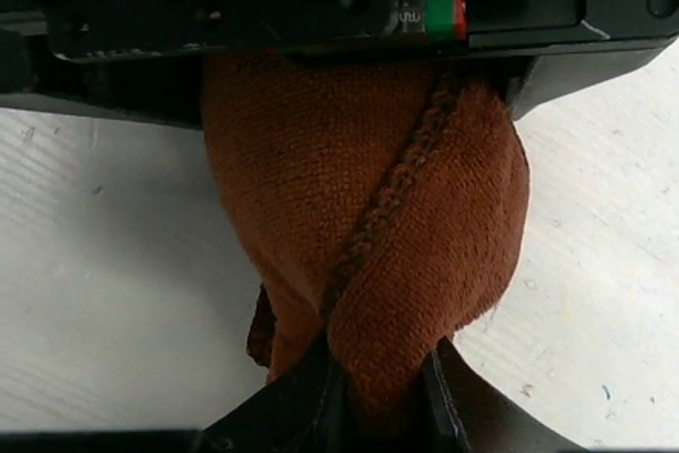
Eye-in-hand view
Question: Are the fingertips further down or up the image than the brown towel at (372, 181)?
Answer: down

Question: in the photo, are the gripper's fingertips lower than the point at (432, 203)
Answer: yes

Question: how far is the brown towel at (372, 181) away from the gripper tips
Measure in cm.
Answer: 5.0

